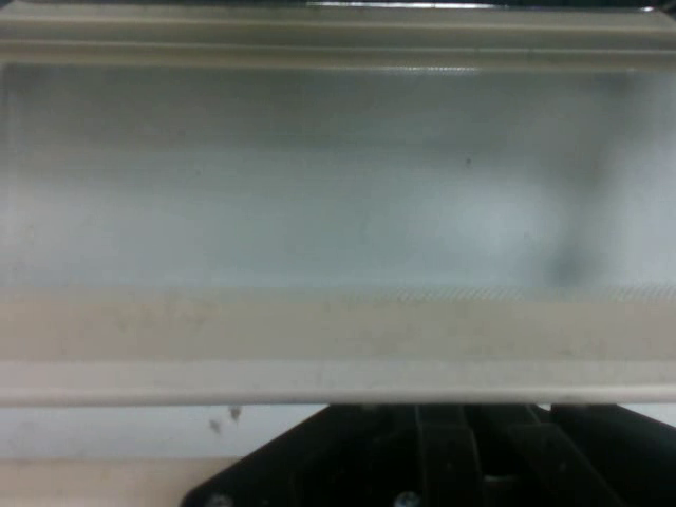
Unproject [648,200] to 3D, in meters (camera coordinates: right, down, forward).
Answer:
(0.182, -0.031, 0.379)

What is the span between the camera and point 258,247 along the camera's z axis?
0.36 meters

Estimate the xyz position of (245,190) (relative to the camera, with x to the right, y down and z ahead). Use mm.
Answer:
(-54, -36, 369)

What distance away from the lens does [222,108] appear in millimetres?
382

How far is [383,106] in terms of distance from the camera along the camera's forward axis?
1.268 ft

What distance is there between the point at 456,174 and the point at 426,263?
5.8cm

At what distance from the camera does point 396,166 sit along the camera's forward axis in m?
0.38

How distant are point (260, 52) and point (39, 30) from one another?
11.1 cm

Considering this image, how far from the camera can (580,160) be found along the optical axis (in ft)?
1.26

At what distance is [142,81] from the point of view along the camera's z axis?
0.38m

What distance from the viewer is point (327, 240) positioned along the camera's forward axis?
0.36 m

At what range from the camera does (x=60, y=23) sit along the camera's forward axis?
318 mm

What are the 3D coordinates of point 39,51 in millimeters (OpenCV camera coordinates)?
(-160, -108, 345)

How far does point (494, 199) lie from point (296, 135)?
123mm

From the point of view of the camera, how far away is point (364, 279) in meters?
0.36

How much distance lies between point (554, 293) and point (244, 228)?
0.586 feet

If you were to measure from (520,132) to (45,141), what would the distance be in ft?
0.91

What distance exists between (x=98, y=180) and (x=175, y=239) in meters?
0.06
